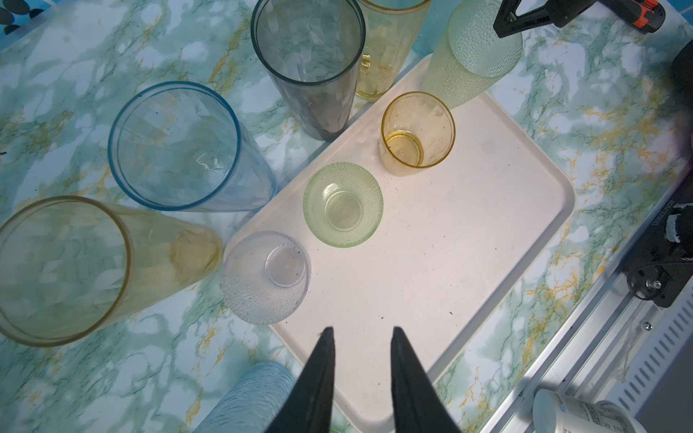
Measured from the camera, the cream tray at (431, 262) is 29.9 cm away.
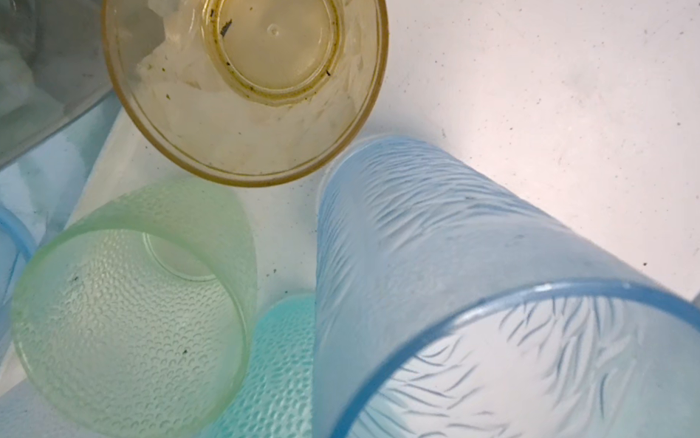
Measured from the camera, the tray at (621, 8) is 19.8 cm away.
